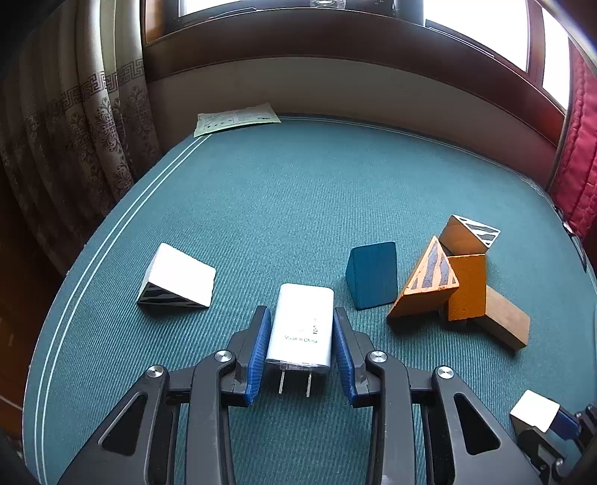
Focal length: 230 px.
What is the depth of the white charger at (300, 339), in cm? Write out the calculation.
Physical span ~ 2.9 cm
Endpoints: (270, 336), (331, 343)
Apparent span = sqrt((331 - 270)**2 + (343 - 336)**2) = 61 px
Depth = focal length * physical span / apparent span = 230 * 2.9 / 61 = 10.9 cm
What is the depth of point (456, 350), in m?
0.113
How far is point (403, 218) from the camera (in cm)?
19.1
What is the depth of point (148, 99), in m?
0.370
